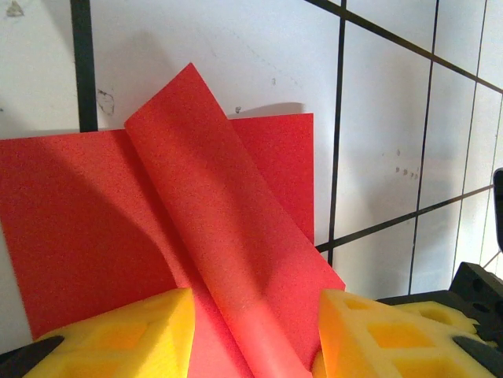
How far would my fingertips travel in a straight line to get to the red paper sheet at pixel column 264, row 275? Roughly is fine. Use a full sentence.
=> Right now, the red paper sheet at pixel column 264, row 275 is 1 cm from the gripper tips.
